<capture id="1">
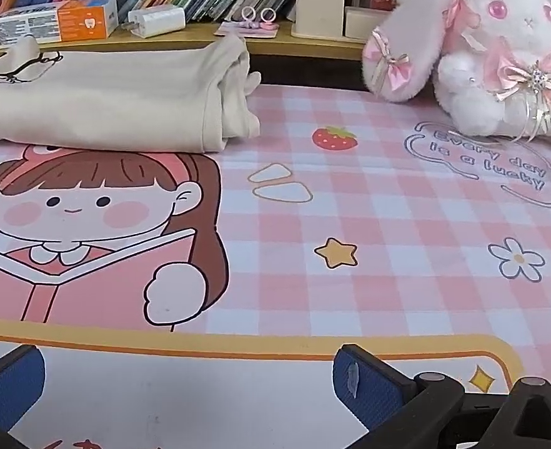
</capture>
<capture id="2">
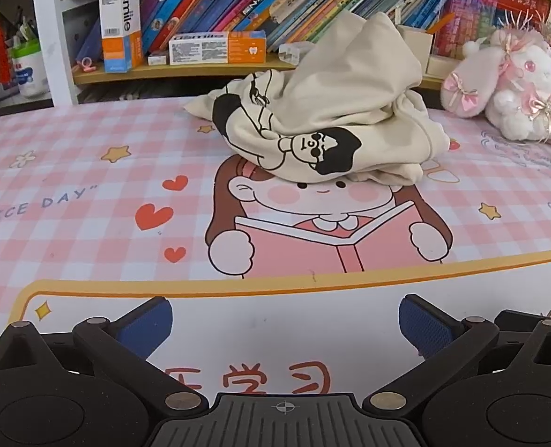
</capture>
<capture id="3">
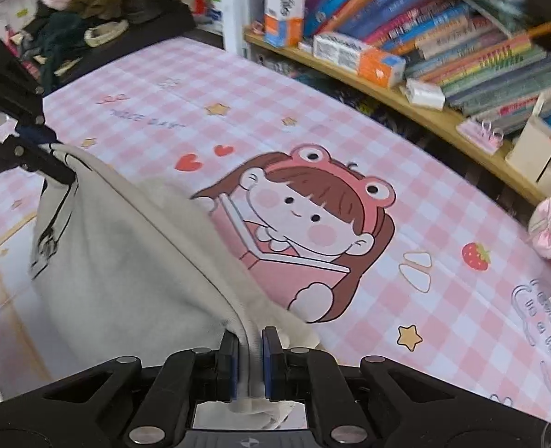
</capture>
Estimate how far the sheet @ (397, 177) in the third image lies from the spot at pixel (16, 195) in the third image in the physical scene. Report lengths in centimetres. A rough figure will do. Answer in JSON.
{"estimate_cm": 52}
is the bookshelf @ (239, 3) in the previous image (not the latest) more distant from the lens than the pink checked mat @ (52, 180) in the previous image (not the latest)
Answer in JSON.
{"estimate": true}
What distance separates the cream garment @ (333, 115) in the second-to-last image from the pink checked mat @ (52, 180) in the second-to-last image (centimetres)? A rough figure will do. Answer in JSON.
{"estimate_cm": 30}
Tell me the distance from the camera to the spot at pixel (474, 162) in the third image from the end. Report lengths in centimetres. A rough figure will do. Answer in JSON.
{"estimate_cm": 37}
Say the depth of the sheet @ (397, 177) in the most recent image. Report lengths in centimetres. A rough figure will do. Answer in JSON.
{"estimate_cm": 42}
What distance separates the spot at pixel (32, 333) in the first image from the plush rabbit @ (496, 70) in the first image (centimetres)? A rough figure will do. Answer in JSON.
{"estimate_cm": 41}
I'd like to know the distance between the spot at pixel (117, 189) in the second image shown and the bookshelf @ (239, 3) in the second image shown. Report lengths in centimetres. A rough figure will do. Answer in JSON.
{"estimate_cm": 35}
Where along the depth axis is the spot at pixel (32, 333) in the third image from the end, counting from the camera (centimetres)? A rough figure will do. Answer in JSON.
{"estimate_cm": 21}
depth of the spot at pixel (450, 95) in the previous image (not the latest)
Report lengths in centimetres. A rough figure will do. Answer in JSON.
{"estimate_cm": 46}
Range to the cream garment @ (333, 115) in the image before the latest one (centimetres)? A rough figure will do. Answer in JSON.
{"estimate_cm": 31}
